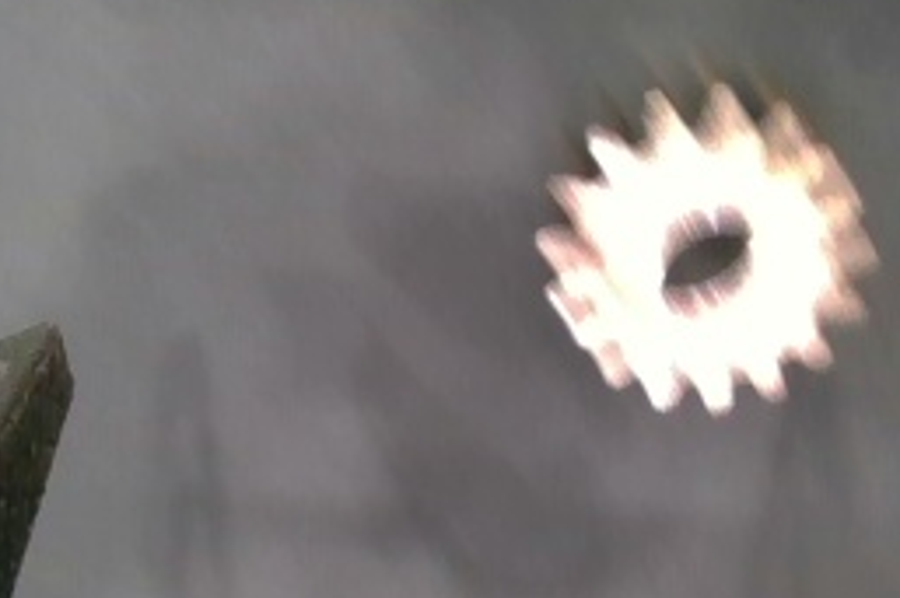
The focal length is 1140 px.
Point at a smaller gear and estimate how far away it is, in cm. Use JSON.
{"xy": [709, 253], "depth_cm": 16.1}
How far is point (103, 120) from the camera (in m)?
0.172
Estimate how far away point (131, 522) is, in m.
0.213
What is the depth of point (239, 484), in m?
0.207
